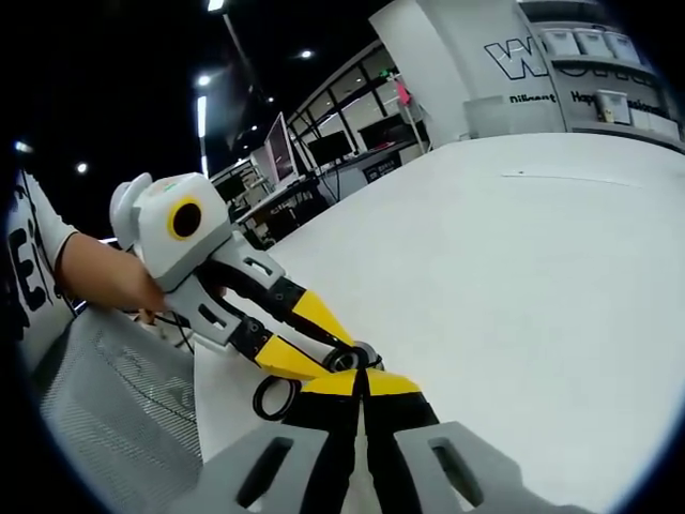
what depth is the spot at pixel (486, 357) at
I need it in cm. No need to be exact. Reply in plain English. The spot at pixel (486, 357) lies at roughly 11 cm from the camera.
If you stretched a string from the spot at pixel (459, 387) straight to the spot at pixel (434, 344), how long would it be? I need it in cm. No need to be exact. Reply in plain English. The direct distance between the spot at pixel (459, 387) and the spot at pixel (434, 344) works out to 4 cm.
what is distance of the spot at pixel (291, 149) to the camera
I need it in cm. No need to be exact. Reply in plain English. The range from the camera to the spot at pixel (291, 149) is 65 cm.
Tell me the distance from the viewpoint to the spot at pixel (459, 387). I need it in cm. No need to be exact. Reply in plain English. The camera is separated from the spot at pixel (459, 387) by 11 cm.
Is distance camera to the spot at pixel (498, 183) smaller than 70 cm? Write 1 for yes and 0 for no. 1
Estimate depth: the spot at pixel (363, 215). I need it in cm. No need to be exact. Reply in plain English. By my estimate, the spot at pixel (363, 215) is 45 cm from the camera.
